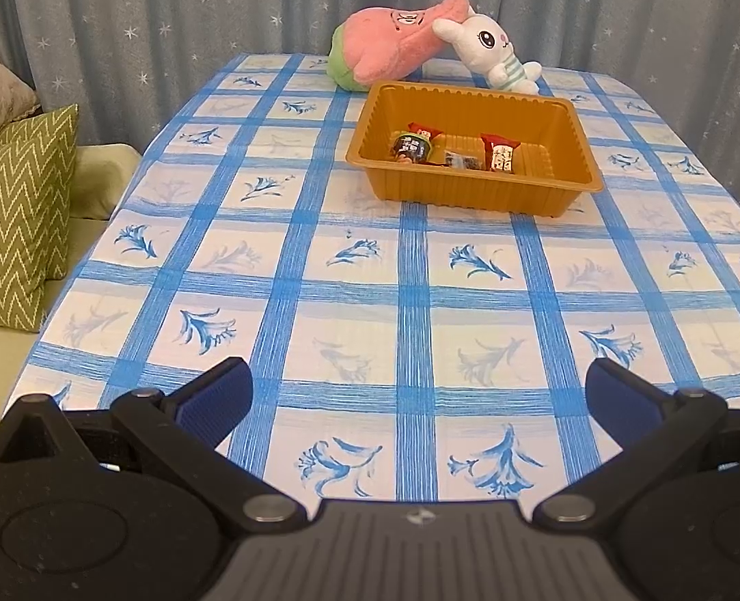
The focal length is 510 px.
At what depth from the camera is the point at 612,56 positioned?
0.936 metres

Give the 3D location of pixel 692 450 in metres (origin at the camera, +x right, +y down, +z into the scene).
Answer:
(0.052, 0.026, 0.069)

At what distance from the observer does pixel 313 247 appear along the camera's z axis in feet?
1.672

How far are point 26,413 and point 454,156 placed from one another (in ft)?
1.874

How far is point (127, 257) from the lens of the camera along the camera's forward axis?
0.488 m

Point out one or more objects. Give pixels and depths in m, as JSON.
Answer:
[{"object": "blue-checked table", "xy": [419, 298], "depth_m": 0.462}, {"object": "pink plush", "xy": [393, 41], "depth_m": 0.712}, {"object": "white rabbit plush", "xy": [490, 52], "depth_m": 0.690}, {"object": "orange tray", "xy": [558, 127], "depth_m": 0.622}]

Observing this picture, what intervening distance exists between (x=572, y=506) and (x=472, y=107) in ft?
2.152

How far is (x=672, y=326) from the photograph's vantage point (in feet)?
1.397

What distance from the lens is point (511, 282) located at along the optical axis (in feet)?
1.561

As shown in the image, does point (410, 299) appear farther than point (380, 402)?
Yes

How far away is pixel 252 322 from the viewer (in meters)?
0.437

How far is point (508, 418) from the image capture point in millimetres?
369

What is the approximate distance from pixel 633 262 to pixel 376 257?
0.274 meters

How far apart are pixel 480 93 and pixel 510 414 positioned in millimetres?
446

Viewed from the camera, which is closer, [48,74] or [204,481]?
[204,481]

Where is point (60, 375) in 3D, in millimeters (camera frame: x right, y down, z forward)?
(-269, 72, 382)

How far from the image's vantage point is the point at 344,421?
370mm

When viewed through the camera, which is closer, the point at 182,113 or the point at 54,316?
the point at 54,316
